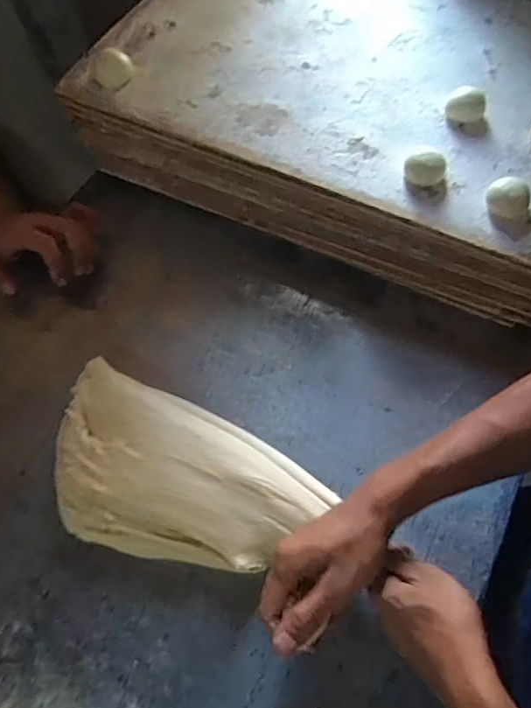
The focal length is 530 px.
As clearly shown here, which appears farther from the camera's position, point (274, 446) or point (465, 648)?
point (274, 446)

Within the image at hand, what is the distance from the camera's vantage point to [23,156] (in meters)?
1.756

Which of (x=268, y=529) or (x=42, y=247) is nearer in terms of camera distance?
(x=268, y=529)

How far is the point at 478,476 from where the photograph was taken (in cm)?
41.1

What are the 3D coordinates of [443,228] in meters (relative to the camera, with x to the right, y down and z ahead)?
(0.182, -0.128, 0.523)

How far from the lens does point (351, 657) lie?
1.521 feet

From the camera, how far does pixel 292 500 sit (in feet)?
1.578

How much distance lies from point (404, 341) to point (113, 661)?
1.330 ft

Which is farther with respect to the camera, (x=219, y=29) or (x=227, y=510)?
(x=219, y=29)

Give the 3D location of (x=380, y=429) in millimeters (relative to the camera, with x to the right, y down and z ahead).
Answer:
(118, 76, 542)

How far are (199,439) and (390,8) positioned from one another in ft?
2.046

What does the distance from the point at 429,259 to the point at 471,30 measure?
1.141ft

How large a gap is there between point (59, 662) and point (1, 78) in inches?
62.32

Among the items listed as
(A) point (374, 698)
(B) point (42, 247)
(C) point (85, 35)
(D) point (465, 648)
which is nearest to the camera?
(D) point (465, 648)

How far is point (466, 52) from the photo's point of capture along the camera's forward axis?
638mm

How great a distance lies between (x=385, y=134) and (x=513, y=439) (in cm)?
36.9

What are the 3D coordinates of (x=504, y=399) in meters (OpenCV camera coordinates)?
(0.190, 0.036, 0.412)

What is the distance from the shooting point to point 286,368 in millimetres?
578

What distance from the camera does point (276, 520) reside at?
1.564 ft

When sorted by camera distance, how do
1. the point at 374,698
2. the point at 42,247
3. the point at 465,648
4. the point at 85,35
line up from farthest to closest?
the point at 85,35 → the point at 42,247 → the point at 374,698 → the point at 465,648

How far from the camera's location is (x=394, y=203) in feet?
1.770

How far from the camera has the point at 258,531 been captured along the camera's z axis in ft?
1.563

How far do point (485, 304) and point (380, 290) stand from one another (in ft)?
0.394
